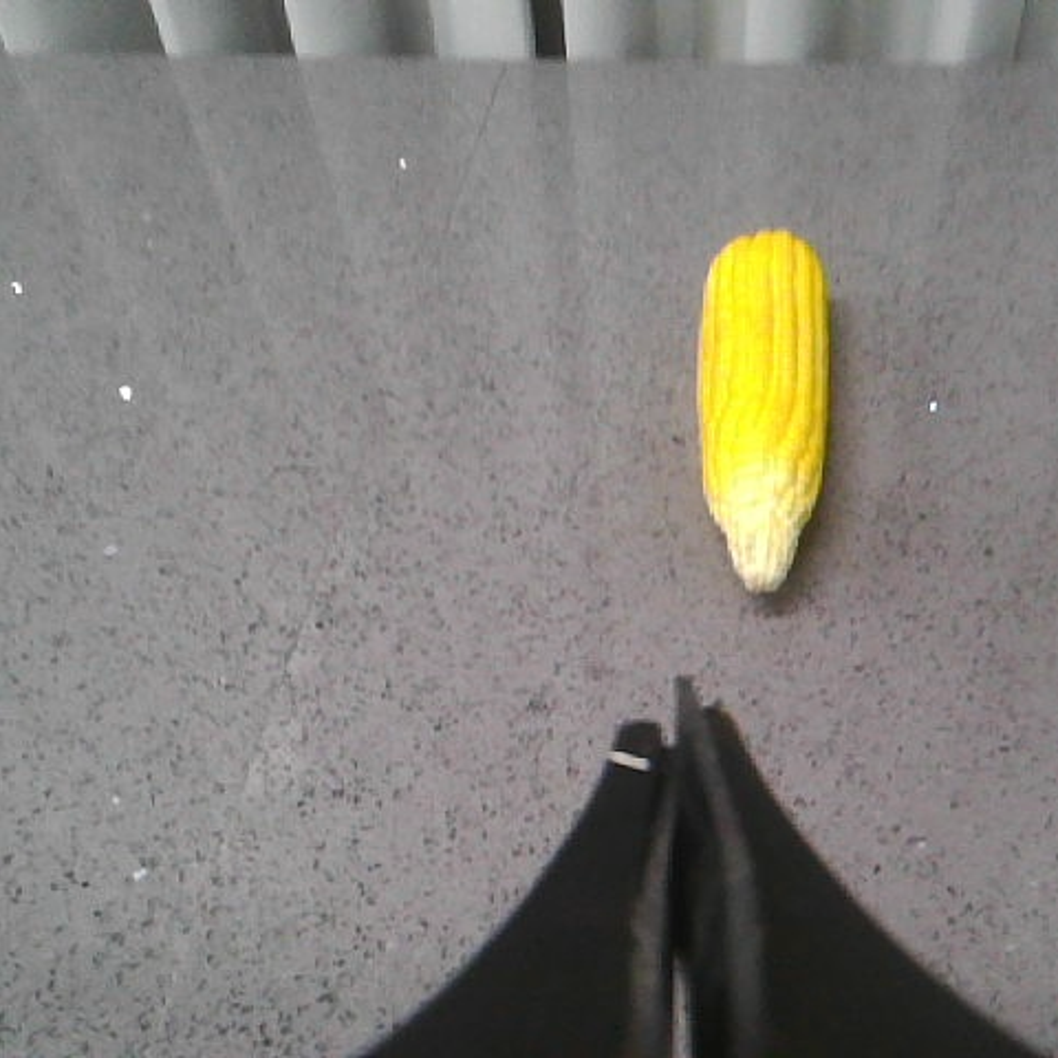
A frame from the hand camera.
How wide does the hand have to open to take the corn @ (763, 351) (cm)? 4.6 cm
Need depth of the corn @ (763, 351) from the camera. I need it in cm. 39.9 cm
